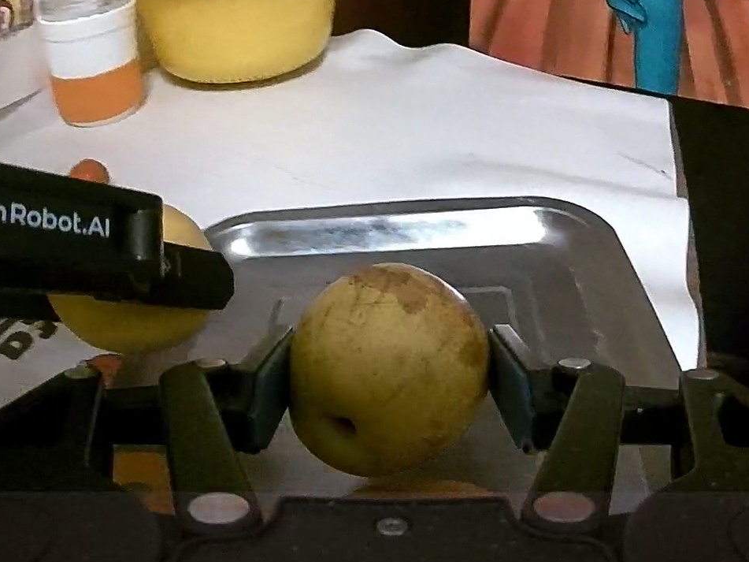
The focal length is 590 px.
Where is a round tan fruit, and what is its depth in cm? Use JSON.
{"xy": [387, 355], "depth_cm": 11.1}
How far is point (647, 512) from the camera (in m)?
0.051
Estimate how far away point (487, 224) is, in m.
0.284
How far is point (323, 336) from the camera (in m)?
0.117
